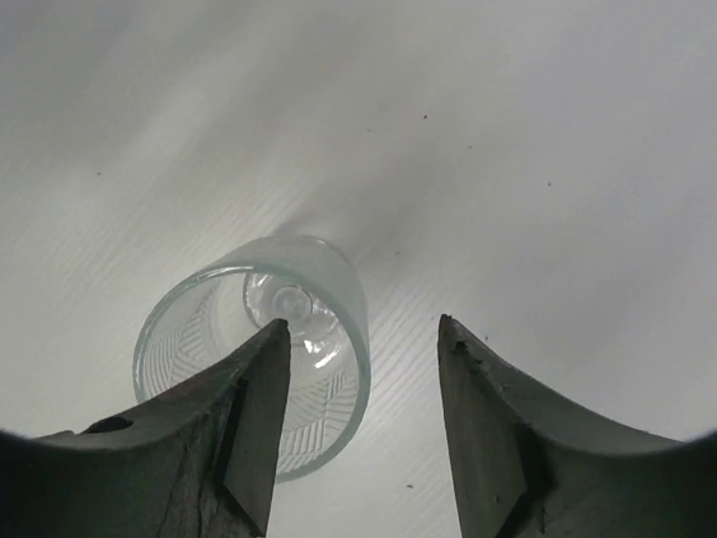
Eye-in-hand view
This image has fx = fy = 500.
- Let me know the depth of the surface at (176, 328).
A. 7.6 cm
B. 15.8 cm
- B.
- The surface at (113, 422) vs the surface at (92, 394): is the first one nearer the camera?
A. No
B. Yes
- B.
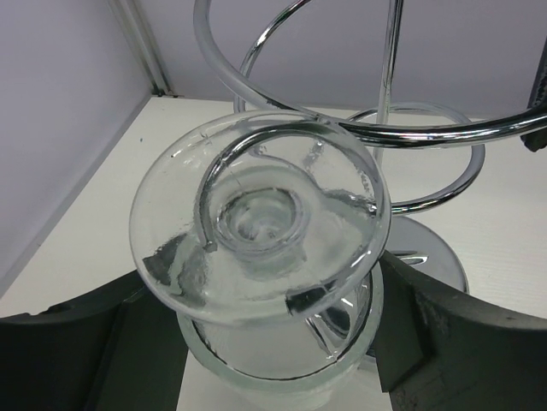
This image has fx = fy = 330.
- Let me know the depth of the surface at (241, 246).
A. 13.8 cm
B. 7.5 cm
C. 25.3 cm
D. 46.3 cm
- B.
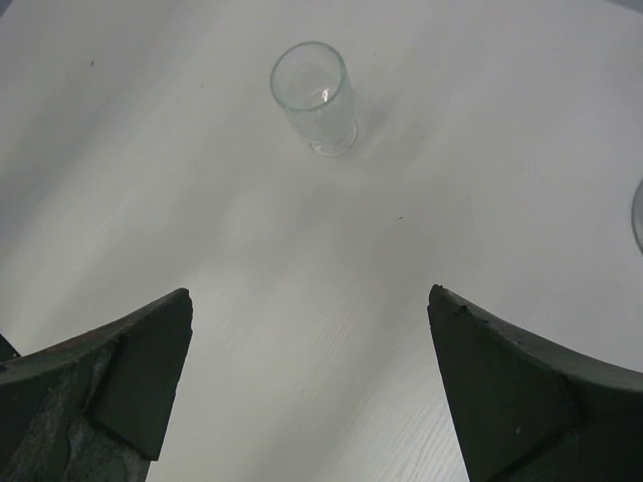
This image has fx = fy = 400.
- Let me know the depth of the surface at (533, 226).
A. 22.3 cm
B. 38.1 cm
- B.
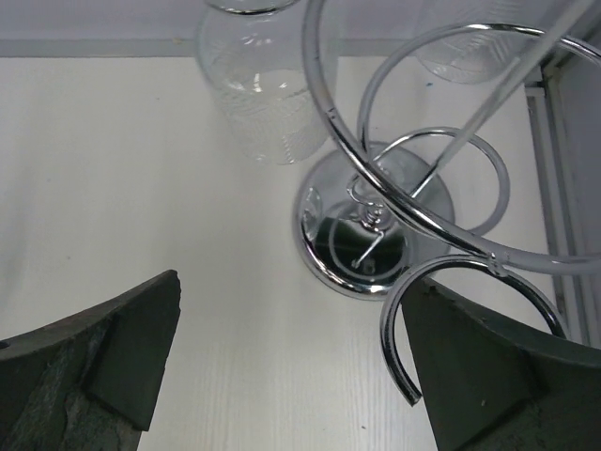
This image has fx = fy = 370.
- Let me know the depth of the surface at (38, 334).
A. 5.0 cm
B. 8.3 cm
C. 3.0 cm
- B.
